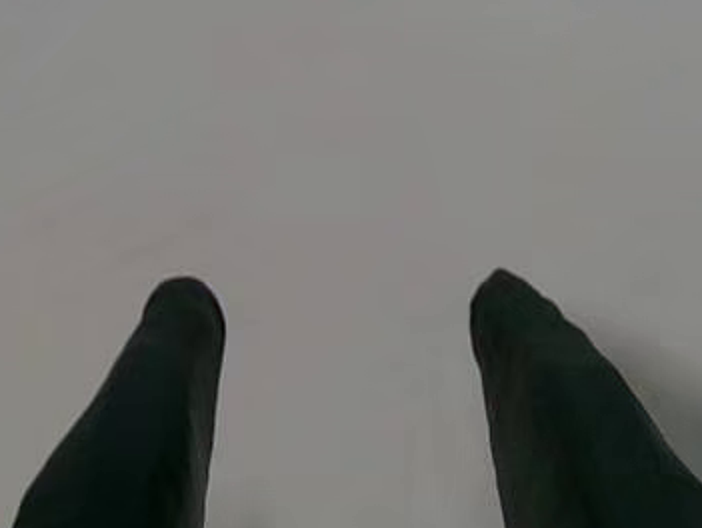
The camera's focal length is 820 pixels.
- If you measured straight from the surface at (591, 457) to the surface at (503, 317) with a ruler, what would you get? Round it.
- 2 centimeters
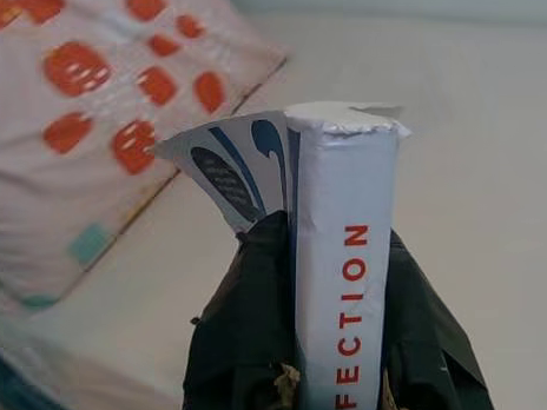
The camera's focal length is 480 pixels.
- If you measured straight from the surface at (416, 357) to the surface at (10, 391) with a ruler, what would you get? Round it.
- 90 centimeters
